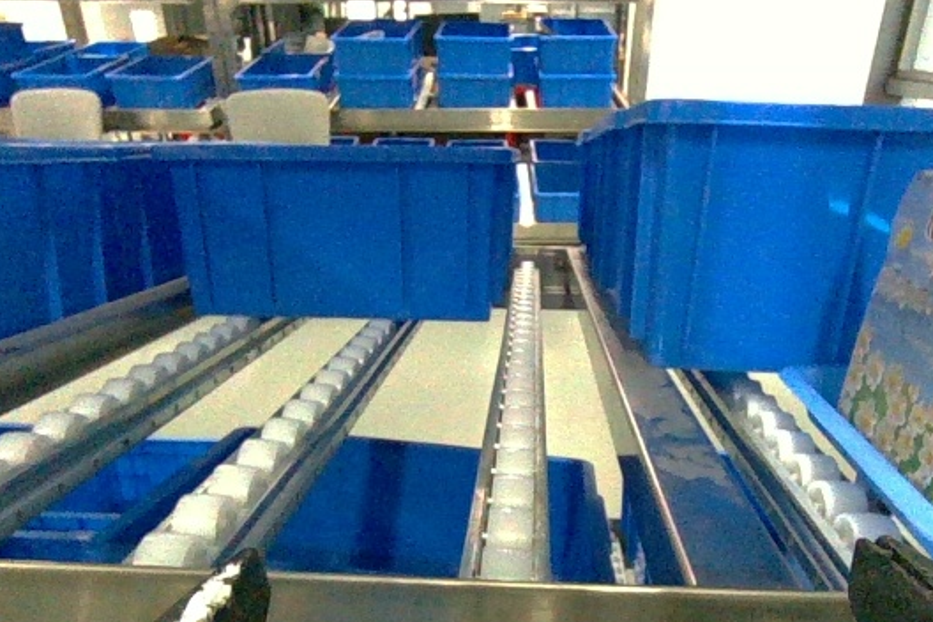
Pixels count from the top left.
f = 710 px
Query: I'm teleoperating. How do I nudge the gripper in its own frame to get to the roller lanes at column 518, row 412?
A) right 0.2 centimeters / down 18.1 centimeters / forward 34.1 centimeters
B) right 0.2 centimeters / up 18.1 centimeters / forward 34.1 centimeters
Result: A) right 0.2 centimeters / down 18.1 centimeters / forward 34.1 centimeters
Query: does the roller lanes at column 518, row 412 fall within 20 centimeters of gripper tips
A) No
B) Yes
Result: A) No
